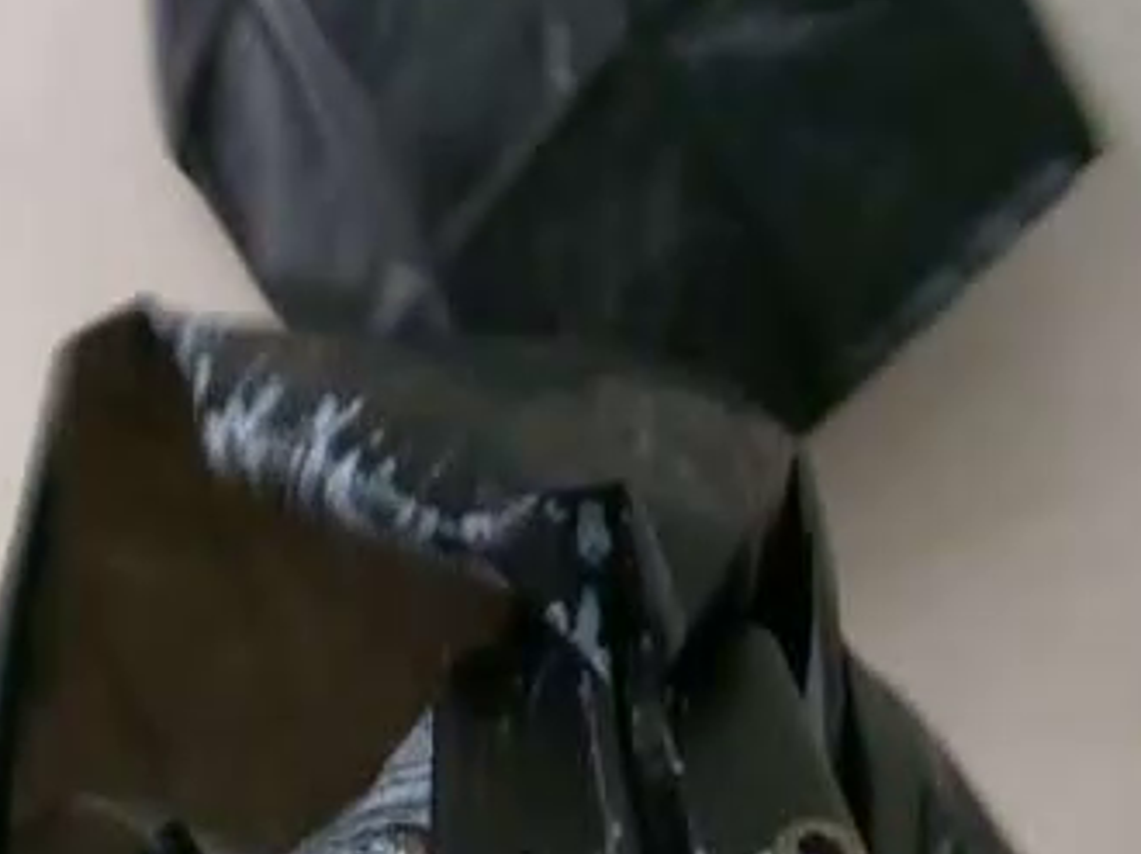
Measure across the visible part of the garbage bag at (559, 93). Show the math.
Real size ~ 35.3 cm
Opposite edges: (160, 93), (1070, 93)
Size in pixels = 1070 - 160 = 910 px
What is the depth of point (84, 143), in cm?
53.7
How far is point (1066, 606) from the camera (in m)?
0.441
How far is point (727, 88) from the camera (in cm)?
35.4
